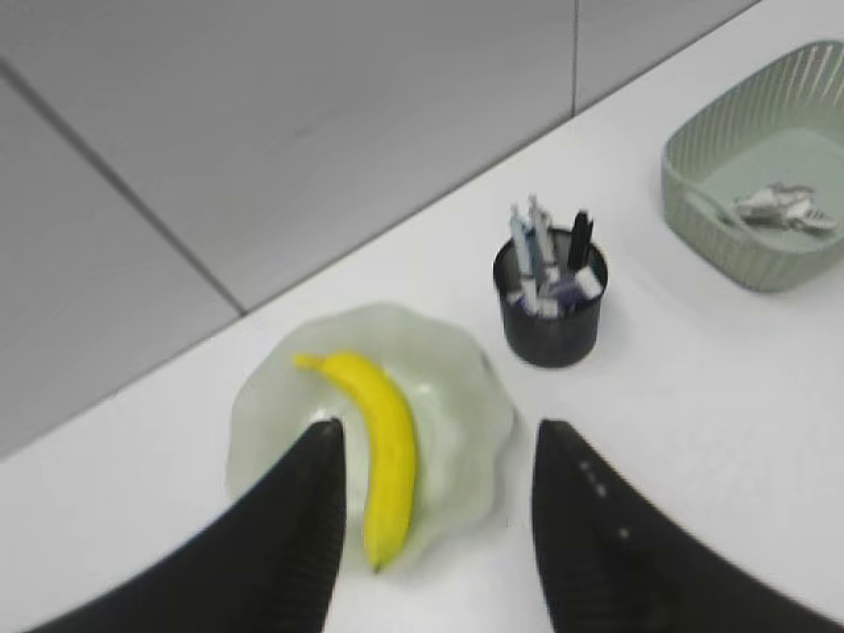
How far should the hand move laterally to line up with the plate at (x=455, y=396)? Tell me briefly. Looks like 22 mm right.
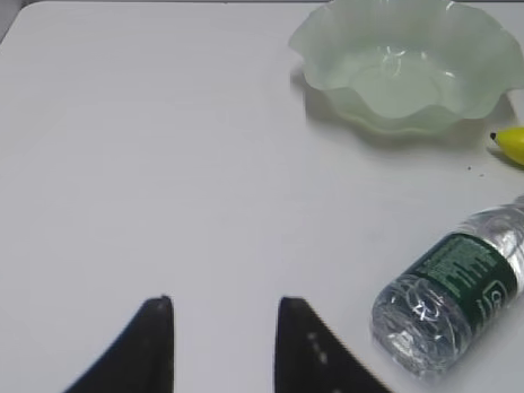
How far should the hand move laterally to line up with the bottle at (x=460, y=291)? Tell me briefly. Looks like 148 mm right.
